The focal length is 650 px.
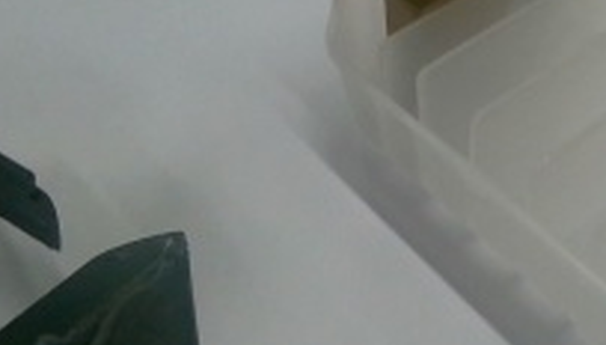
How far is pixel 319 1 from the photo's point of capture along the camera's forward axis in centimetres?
35.3

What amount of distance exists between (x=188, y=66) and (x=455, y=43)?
15.1cm

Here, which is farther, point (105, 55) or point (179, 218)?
point (105, 55)

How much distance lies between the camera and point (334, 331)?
0.231 meters

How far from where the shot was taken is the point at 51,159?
31.3 centimetres

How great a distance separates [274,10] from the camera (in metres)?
0.355

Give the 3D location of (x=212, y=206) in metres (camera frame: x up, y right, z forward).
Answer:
(-0.014, -0.036, 0.277)

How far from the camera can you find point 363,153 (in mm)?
281

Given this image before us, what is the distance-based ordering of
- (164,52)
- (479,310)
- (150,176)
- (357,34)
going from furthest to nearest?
(164,52) > (150,176) > (357,34) > (479,310)

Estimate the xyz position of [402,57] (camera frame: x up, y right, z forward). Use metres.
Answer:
(0.041, 0.036, 0.231)

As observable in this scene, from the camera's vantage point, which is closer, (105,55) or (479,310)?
(479,310)

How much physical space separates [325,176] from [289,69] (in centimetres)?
7.1

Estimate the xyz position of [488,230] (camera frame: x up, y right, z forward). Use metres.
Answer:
(-0.020, 0.065, 0.220)

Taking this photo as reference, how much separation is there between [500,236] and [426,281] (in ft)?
0.119

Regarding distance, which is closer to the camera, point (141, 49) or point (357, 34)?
point (357, 34)

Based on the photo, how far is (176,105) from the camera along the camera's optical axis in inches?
12.63

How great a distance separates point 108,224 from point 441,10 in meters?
0.159

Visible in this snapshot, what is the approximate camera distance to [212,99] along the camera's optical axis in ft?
1.048

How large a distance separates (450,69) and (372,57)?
4.4 centimetres

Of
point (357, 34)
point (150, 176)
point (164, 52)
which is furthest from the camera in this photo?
point (164, 52)

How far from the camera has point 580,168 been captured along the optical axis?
0.249m

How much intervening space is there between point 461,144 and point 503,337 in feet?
0.242

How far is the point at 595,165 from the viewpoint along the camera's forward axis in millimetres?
250
